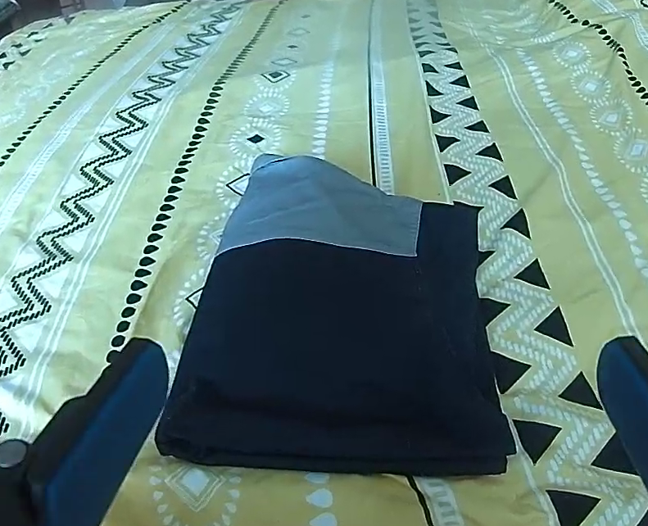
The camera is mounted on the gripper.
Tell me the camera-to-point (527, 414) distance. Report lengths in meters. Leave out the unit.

0.364

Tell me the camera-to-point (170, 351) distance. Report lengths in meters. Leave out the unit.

0.441

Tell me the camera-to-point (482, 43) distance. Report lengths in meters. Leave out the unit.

0.922

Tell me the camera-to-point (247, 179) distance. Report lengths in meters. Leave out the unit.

0.643

